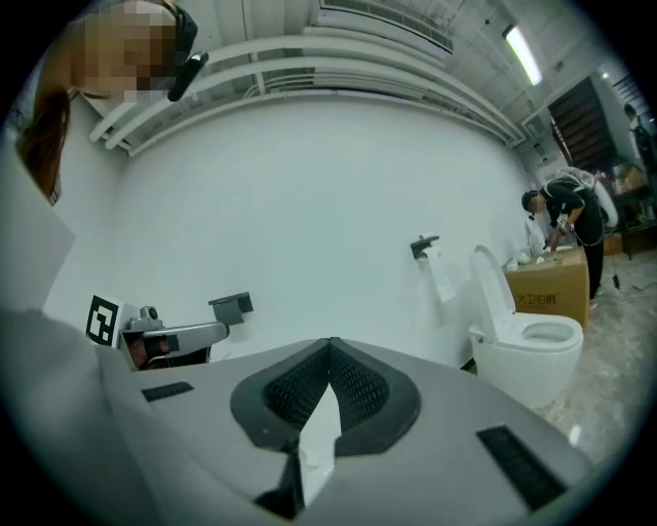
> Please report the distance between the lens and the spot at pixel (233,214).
about 76.5cm
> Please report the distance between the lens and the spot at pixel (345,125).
about 94.9cm
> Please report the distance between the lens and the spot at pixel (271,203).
about 80.1cm
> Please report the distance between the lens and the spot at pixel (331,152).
about 89.7cm
